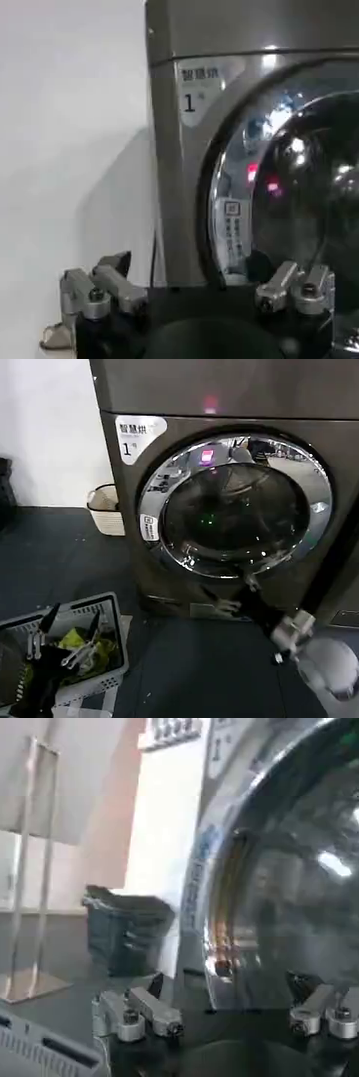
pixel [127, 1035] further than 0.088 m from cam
Yep.

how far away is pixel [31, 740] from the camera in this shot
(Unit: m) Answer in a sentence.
The distance between the lens and pixel [31, 740] is 1.22 m.

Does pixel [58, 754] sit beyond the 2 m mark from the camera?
Nope.

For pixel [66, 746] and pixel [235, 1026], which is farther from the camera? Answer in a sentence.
Out of pixel [66, 746] and pixel [235, 1026], the one further from the camera is pixel [66, 746].

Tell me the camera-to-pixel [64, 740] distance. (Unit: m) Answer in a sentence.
The range from the camera to pixel [64, 740] is 1.31 m.

